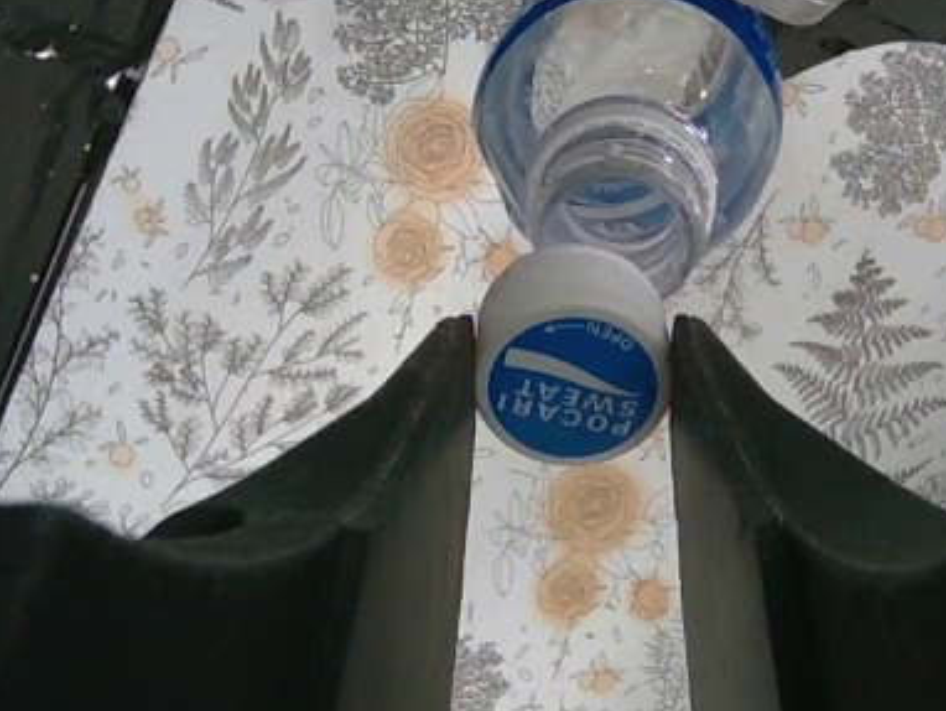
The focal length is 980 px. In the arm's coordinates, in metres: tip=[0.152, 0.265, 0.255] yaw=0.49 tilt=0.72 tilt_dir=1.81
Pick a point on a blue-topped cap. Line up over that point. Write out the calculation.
Blue-topped cap: pixel (570, 362)
Going straight down, the gripper lands at: (576, 339)
Error right in the image ≈ -0.003 m
Error up in the image ≈ 0.001 m
Image right, in the arm's axes = (cos(yaw), sin(yaw)) = (cos(0.49), sin(0.49)) = (0.882, 0.471)
Image up, in the arm's axes = (-sin(yaw), cos(yaw)) = (-0.471, 0.882)
Move = error right · image right + error up · image up = -0.003 · (0.882, 0.471) + 0.001 · (-0.471, 0.882) = (-0.003, -0.001) m
New position = tip + move = (0.152, 0.265) + (-0.003, -0.001) = (0.149, 0.264) m
Length of the move = √((-0.003)² + (-0.001)²) = 0.003 m
Lined up before the move (within 0.02 m)? 0.003 < 0.02, so yes
